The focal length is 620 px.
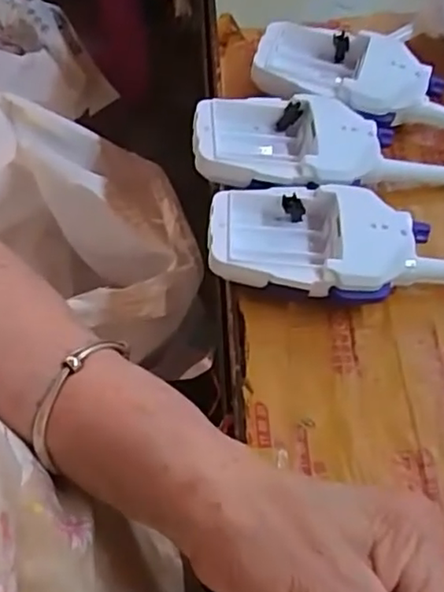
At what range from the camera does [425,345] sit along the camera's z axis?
1.112ft

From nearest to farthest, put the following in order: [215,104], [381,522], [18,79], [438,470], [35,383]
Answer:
[381,522], [35,383], [438,470], [215,104], [18,79]

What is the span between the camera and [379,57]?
407 millimetres

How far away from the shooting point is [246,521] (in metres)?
0.208

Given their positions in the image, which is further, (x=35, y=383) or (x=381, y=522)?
(x=35, y=383)

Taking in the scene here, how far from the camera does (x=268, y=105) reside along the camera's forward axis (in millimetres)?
384

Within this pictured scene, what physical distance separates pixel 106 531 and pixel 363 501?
0.389 feet

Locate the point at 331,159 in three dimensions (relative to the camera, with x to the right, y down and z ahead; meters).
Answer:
(0.062, -0.077, 0.359)

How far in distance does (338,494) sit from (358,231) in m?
0.158

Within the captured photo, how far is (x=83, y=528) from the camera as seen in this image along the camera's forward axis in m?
0.251

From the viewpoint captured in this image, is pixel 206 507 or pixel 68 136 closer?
pixel 206 507

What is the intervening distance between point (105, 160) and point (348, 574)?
520 mm

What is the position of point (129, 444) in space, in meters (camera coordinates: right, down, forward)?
(-0.036, 0.057, 0.234)

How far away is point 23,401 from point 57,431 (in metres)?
0.020

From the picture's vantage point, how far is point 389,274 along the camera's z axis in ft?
1.065

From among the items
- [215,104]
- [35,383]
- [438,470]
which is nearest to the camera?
[35,383]

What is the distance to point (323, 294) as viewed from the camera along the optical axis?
0.334 m

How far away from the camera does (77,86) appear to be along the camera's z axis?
0.858 meters

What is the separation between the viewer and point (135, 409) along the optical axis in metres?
0.238

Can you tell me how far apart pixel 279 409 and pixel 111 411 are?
10.4 cm

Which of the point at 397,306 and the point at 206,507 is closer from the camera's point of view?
the point at 206,507

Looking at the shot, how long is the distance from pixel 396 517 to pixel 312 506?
0.029m

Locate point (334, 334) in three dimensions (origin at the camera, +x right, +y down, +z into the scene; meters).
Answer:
(0.061, 0.021, 0.339)
